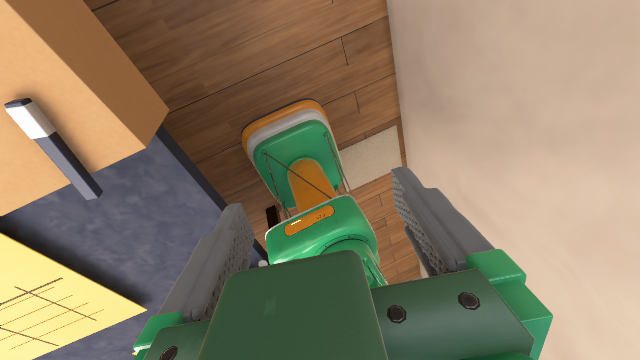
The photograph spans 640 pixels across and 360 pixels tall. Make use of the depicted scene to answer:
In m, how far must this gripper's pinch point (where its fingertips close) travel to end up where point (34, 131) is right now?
0.39

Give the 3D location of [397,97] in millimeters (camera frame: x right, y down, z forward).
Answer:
(464, -494, 1470)

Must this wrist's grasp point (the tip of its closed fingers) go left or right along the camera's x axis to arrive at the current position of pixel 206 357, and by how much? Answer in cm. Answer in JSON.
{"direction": "left", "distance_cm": 1.8}

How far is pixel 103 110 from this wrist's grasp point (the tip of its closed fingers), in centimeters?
35.7

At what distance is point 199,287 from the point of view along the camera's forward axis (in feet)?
0.32

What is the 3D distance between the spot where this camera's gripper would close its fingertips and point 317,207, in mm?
589

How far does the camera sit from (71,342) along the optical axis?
781 millimetres

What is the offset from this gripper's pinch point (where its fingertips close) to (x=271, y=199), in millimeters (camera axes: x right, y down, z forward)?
(-319, 113, 1460)

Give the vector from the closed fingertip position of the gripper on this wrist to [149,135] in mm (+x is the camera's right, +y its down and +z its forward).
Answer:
(-274, -87, 238)

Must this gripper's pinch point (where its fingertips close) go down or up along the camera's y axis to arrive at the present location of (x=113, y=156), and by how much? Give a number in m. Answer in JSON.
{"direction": "up", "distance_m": 0.051}

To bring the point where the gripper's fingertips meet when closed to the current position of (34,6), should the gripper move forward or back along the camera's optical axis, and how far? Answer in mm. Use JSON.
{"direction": "forward", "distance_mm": 132}

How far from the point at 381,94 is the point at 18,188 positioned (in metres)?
1.43

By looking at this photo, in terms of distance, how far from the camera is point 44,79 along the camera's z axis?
11.70 inches

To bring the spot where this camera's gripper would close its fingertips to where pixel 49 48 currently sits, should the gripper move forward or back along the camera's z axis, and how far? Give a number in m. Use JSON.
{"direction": "forward", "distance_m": 0.126}

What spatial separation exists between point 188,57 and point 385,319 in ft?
4.26

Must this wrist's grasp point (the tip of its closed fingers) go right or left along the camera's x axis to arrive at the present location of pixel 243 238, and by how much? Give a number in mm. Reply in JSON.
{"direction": "left", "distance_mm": 45}

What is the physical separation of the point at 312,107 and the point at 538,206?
98.6 centimetres

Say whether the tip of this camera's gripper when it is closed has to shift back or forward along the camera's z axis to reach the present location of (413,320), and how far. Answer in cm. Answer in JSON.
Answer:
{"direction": "back", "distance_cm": 9.9}

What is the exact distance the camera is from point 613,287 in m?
0.74

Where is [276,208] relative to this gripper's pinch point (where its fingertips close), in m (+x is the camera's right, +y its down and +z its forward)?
(-0.292, 0.176, 1.491)
